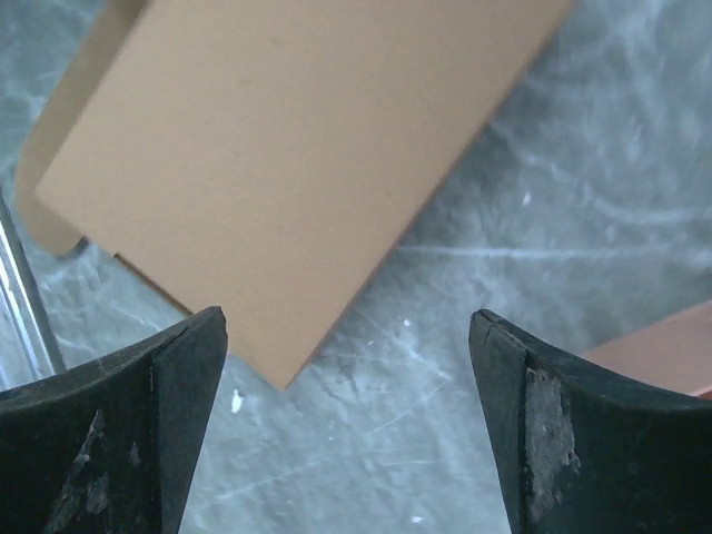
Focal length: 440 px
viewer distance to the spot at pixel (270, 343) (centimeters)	22.6
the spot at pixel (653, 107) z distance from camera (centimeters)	25.1
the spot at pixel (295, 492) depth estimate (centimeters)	29.9
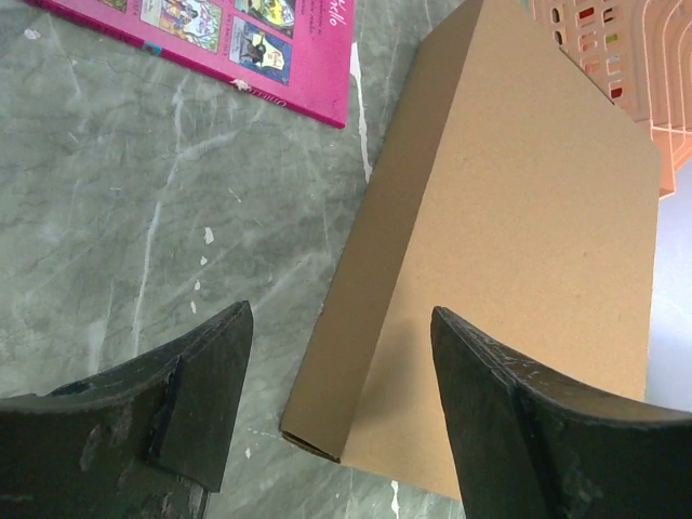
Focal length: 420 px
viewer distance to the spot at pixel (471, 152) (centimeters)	20.1
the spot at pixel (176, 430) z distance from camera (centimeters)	8.4
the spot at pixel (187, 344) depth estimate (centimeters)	10.3
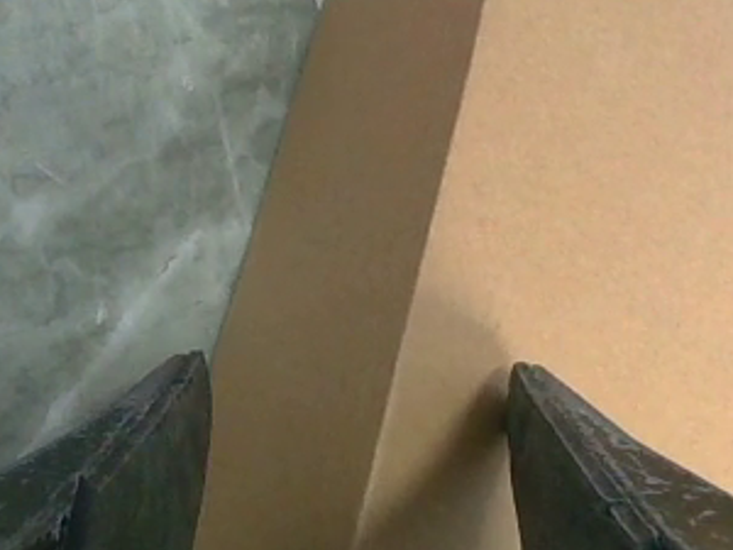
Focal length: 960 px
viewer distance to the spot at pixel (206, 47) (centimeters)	19.1
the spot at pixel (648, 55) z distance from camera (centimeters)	18.8
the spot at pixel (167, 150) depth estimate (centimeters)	18.4
